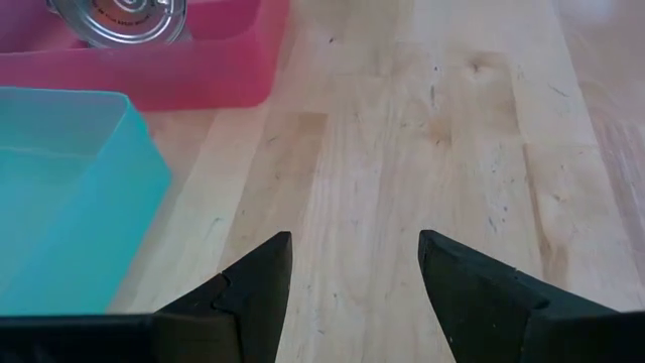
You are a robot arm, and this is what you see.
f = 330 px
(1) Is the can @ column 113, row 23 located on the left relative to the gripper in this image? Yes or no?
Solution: yes
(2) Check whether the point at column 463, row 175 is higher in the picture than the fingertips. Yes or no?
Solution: yes
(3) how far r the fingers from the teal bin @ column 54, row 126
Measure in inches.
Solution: 10.0
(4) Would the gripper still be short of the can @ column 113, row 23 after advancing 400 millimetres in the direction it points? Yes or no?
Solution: no
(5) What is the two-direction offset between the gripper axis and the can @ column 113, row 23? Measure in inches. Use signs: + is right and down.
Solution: [-7.3, -3.5]
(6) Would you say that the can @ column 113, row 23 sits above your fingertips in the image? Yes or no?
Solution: yes
